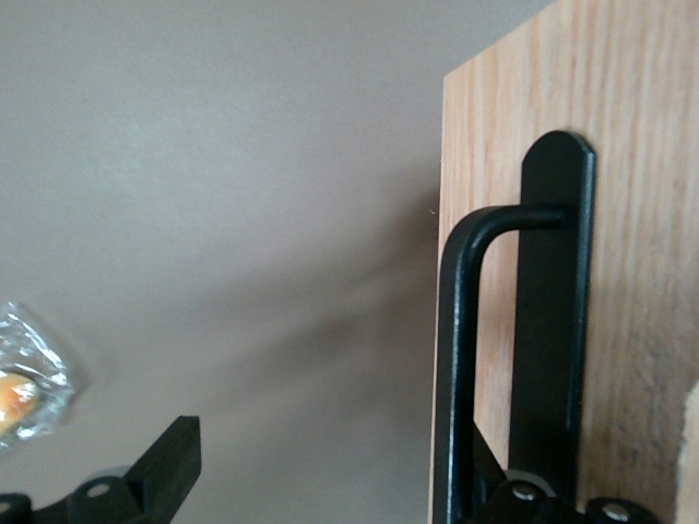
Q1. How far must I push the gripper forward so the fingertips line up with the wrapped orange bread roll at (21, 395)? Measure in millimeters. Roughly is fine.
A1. 137

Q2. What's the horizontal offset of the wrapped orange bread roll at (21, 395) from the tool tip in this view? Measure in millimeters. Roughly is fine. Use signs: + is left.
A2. 229

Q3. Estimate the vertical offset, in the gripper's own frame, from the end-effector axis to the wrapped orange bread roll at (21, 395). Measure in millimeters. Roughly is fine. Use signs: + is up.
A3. -64

